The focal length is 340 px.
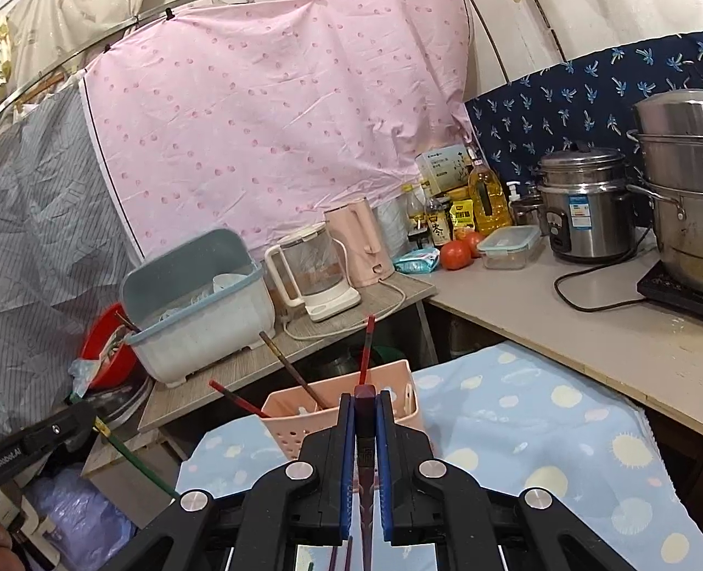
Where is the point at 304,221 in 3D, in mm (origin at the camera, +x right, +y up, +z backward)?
(-150, 208, -1079)

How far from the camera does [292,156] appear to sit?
3.355ft

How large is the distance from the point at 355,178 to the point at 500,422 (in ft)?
2.993

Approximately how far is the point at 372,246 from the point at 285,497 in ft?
2.845

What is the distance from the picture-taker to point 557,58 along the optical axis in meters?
0.770

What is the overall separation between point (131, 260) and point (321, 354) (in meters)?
0.672

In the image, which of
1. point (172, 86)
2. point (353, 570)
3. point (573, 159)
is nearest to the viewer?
point (353, 570)

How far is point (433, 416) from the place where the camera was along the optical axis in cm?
47.8

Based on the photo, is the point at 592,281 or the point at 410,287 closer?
the point at 592,281

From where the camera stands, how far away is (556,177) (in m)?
0.657

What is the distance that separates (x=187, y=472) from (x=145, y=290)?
0.564m

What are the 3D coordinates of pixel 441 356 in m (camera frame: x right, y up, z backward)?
(0.283, -0.222, -1.028)

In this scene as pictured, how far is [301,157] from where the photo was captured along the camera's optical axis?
1.031 meters

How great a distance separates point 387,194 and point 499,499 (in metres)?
1.189

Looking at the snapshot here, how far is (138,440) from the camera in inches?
28.97

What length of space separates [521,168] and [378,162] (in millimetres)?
533

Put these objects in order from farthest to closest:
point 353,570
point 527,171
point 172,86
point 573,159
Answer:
point 527,171 → point 172,86 → point 573,159 → point 353,570

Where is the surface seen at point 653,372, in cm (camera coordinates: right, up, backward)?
(41.6, -10.6, -31.8)

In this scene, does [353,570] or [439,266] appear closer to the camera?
[353,570]

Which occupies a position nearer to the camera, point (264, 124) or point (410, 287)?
point (410, 287)

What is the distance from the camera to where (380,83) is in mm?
1076

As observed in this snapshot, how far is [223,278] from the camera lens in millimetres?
923

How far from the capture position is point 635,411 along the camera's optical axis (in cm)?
31.9
